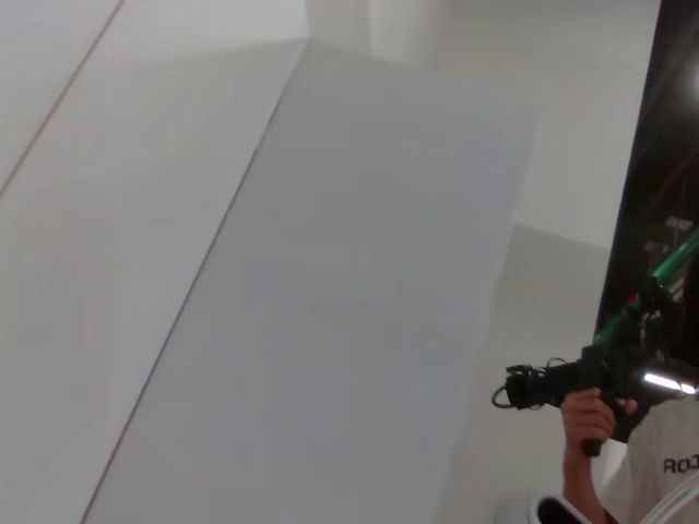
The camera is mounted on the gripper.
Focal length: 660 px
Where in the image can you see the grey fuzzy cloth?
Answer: Not in this picture
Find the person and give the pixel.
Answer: (585, 419)
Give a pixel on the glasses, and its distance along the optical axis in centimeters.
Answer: Not visible
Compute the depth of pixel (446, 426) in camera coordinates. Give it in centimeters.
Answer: Around 82.5 cm
